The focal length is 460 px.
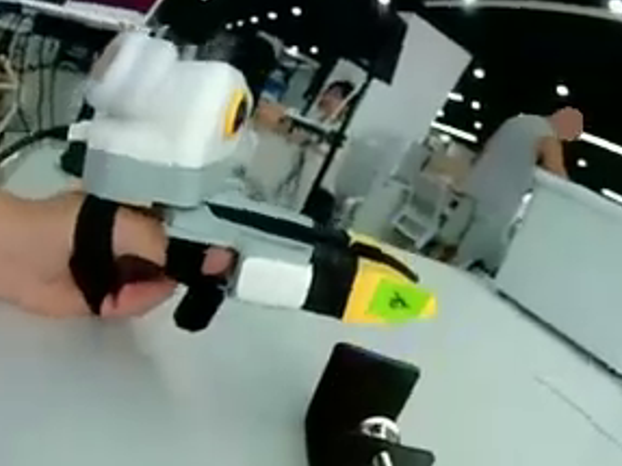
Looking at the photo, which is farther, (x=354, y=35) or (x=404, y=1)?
(x=404, y=1)

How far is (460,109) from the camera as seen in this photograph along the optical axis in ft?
16.208

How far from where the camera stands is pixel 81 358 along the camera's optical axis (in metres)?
0.214

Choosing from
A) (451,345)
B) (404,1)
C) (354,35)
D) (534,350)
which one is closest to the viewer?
(451,345)

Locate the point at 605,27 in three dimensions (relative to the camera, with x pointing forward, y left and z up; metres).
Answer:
(3.121, -2.314, 1.962)

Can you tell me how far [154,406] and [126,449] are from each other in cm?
3.6

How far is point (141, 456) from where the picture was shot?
17.0 centimetres

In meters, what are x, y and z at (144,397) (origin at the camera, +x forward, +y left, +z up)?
(0.208, 0.088, -0.074)

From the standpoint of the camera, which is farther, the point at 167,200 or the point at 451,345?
the point at 451,345

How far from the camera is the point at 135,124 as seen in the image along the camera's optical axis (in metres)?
0.187

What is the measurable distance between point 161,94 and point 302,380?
0.190 meters

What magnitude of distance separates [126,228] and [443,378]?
0.291m

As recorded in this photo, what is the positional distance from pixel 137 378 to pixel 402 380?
14.1 cm

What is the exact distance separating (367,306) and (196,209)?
9.1cm

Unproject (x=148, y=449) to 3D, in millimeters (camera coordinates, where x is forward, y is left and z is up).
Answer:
(176, 77, -86)

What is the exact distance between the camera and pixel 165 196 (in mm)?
191

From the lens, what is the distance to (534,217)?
33.41 inches

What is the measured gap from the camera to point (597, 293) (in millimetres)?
693

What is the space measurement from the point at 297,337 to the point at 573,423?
0.286 meters

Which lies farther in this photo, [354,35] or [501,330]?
[354,35]

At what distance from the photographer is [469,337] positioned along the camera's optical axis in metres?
0.514

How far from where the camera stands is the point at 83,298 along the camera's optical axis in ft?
0.744

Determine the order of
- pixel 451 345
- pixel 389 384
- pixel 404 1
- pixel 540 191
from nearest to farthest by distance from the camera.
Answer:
pixel 389 384
pixel 451 345
pixel 540 191
pixel 404 1
